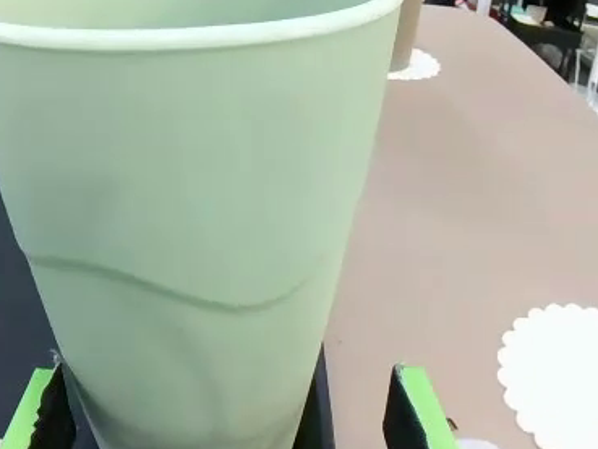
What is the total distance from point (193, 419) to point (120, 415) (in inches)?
0.73

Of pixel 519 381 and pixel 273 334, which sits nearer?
pixel 273 334

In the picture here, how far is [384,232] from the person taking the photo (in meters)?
0.311

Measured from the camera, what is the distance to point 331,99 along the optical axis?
87 millimetres

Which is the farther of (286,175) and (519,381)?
(519,381)

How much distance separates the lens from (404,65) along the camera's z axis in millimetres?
502

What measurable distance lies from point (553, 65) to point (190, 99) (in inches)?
117.17

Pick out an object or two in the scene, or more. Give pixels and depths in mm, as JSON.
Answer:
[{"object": "bare coaster", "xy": [589, 389], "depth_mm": 232}]

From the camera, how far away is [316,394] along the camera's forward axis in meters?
0.206

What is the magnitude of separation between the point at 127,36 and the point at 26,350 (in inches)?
7.64

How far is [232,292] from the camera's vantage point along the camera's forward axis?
4.03 inches

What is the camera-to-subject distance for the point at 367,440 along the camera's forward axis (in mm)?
208

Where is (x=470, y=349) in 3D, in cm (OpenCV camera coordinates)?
(7.7, 5.4, 24.9)

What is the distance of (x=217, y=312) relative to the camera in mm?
105

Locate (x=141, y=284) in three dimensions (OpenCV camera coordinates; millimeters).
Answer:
(-27, 10, 97)

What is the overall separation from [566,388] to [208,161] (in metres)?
0.214

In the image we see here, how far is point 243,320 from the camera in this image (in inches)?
4.30

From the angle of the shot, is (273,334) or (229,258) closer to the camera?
(229,258)
